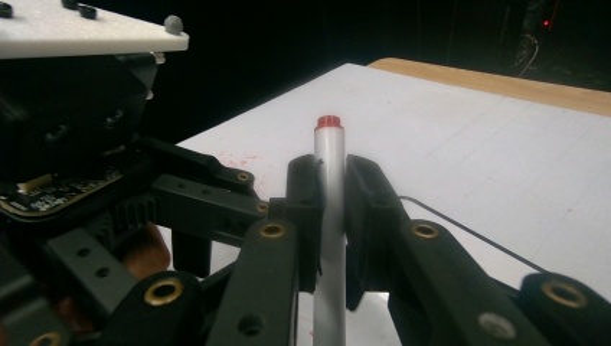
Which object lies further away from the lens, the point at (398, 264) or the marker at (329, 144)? That's the marker at (329, 144).
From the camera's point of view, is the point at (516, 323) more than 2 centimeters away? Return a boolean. true
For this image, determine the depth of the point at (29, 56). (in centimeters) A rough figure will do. The point at (29, 56) sits about 8 centimeters away.
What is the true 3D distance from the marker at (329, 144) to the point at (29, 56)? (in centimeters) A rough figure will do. The distance is about 9 centimeters.
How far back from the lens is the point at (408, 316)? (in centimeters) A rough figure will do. Depth: 7 centimeters.
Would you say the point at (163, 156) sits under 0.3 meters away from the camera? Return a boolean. true
